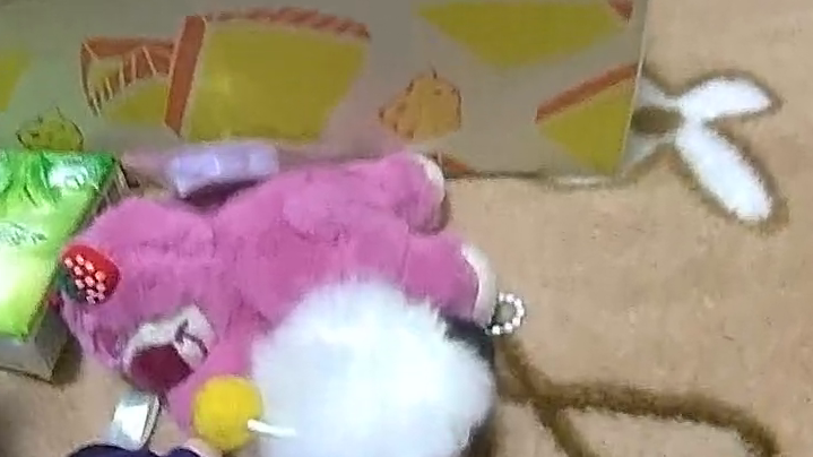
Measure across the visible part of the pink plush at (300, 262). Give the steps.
Actual span ≈ 10.9 cm
Opposite edges: (81, 342), (442, 211)
Apparent span = √((442 - 81)² + (342 - 211)²) = 384 px
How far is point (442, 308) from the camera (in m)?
0.175
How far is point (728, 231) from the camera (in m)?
0.189
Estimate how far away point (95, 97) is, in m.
0.205
